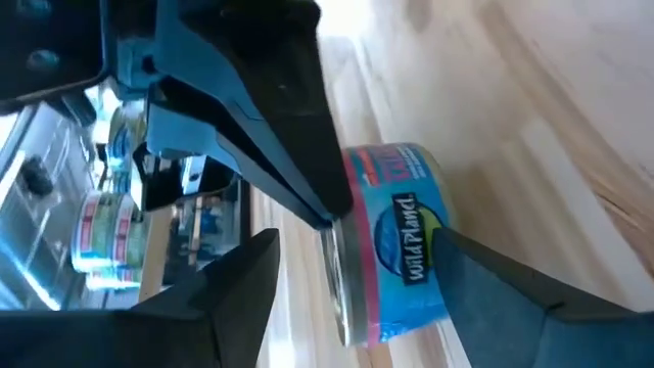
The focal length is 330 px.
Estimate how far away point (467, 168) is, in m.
0.138
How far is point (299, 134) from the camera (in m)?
0.100
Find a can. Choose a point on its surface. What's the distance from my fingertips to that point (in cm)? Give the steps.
Where the fingertips would meet: at (359, 245), depth ≈ 11.0 cm
Can: at (384, 290), depth ≈ 10.3 cm
Forward = object depth - fingertip depth = 10.3 - 11.0 = -0.7 cm
Right of the fingertips ≈ 0.7 cm
Down from the fingertips ≈ 1.3 cm
Distance = √(forward² + right² + down²) = √((-0.7)² + 0.7² + 1.3²) = 1.6 cm
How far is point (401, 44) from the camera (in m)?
0.189
